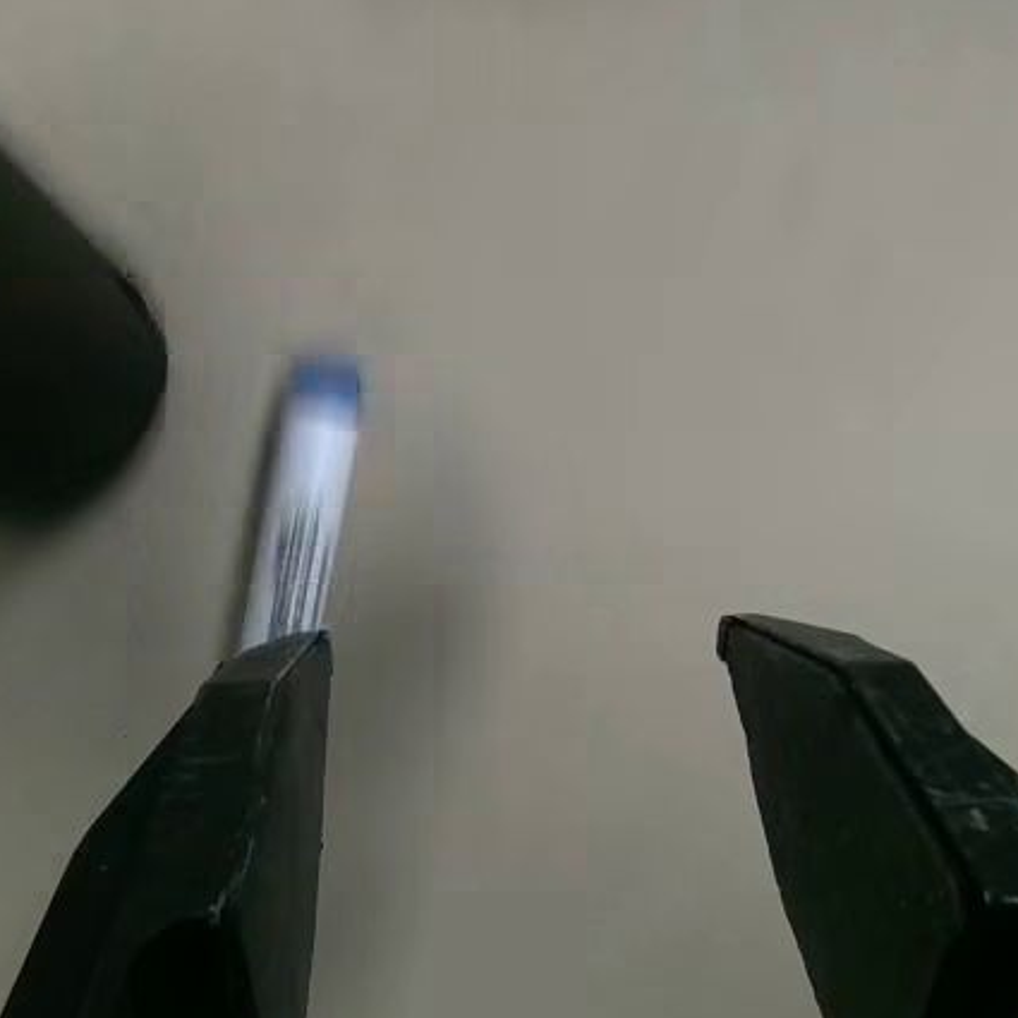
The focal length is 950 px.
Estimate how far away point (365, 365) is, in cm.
17.7
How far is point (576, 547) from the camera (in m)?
0.169
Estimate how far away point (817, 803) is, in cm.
8.0
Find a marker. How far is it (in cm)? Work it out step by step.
Position in the image: (307, 485)
Edges: (266, 497), (343, 513)
Size in the image = √((343 - 266)² + (513 - 497)²) = 79 px
Real size ≈ 1.5 cm
Depth = focal length × real size / size in the image = 950 × 1.5 / 79 = 18.0 cm
